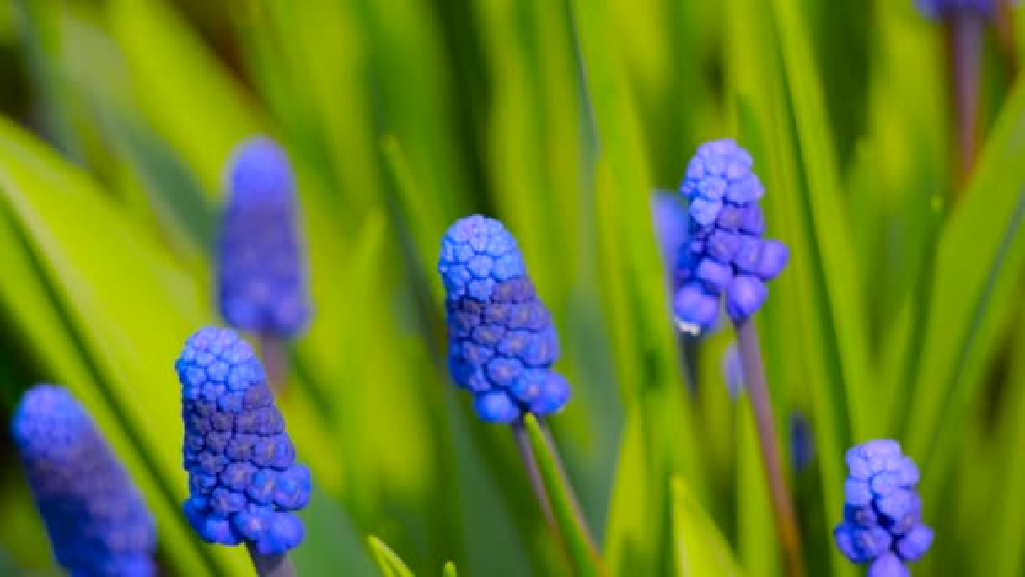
The distance from the camera to the flower spike at pixel x=498, y=324 is 26 cm.
Out of the point at x=686, y=37 and the point at x=464, y=368, closest to the camera is the point at x=464, y=368.
Going straight from the point at x=236, y=262 to the flower spike at pixel x=498, y=324 covers 9 cm.
Looking through the camera, the point at x=236, y=262 is about 33 cm away.
